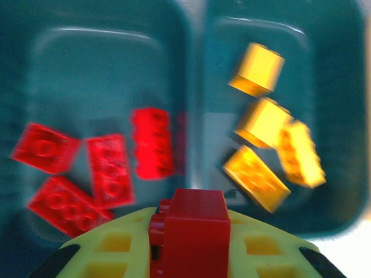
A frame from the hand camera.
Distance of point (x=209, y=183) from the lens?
239 mm
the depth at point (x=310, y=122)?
266 mm
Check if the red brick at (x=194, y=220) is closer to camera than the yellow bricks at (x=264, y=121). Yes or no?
yes
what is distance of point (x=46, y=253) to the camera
202 mm
